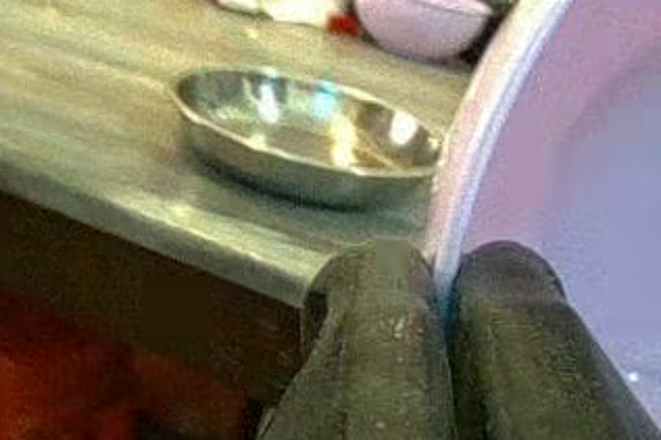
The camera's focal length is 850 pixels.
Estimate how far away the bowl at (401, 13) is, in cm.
83.0
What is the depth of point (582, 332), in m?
0.076
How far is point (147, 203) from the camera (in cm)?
38.4
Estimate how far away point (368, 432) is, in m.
0.062
